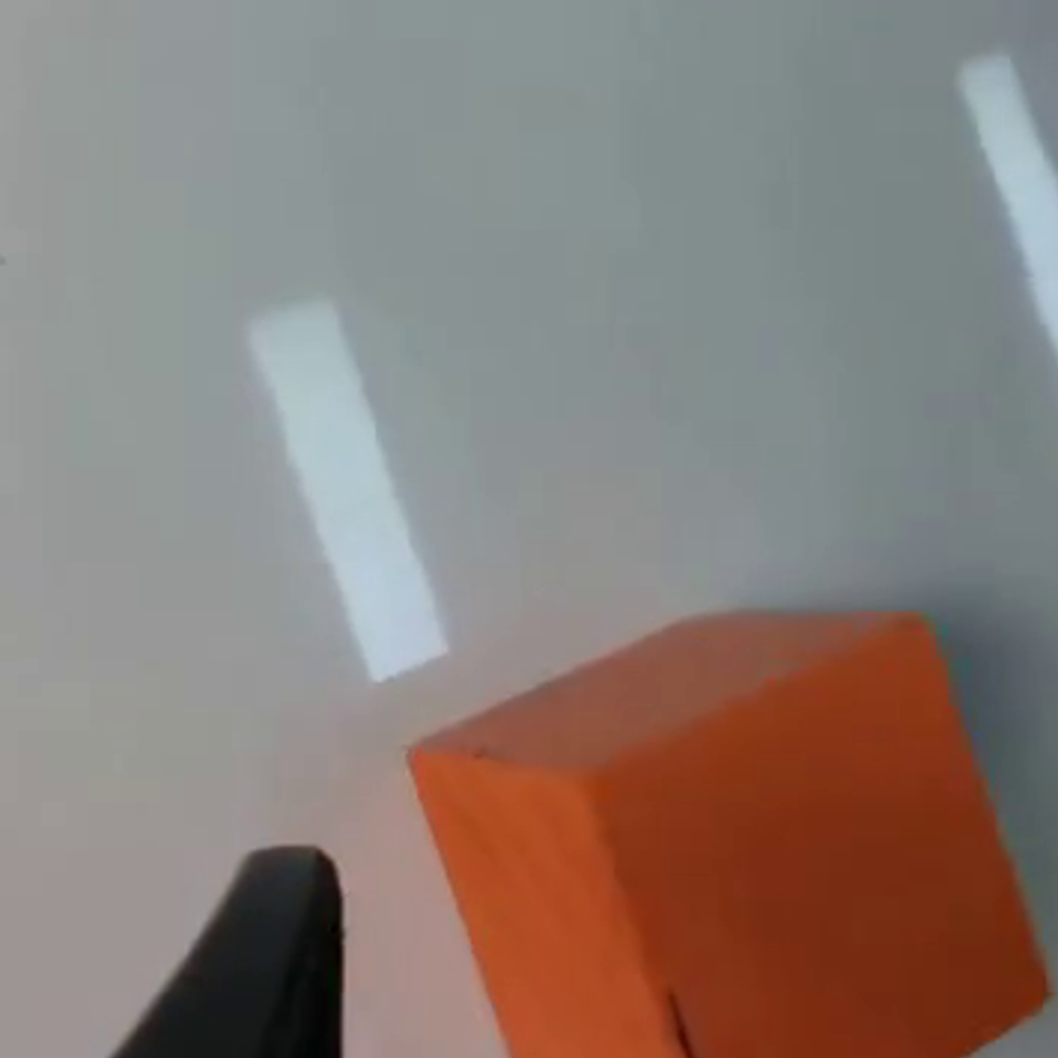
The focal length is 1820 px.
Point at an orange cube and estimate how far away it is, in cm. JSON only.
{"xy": [725, 859], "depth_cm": 20.3}
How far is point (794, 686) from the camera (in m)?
0.21
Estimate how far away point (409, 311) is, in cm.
25.6
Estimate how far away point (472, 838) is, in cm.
22.9
